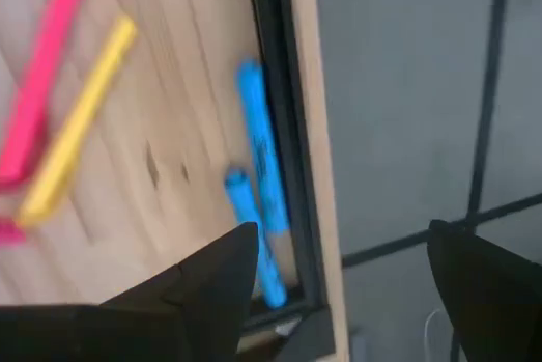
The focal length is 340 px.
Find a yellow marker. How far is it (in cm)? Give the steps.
Location: (52, 176)
Edge pixels: (30, 226), (126, 16)
Apparent size = √((126 − 30)² + (226 − 16)²) = 231 px
Real size ≈ 13.9 cm
Distance = focal length × real size ÷ apparent size = 340 × 13.9 ÷ 231 = 20.5 cm
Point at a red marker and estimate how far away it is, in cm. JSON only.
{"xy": [24, 140], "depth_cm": 18.3}
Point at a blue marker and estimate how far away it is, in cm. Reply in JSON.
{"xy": [236, 184], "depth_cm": 23.0}
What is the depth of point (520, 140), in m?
1.468
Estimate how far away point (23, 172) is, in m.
0.189
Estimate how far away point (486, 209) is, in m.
1.559
